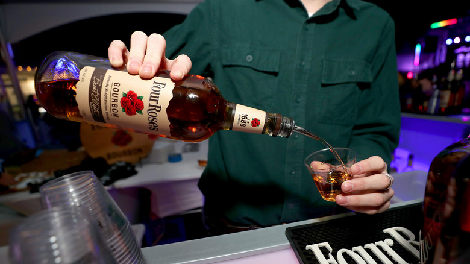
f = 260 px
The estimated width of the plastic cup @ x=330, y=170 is 64 millimeters.
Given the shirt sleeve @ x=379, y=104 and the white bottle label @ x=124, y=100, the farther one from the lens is the shirt sleeve.
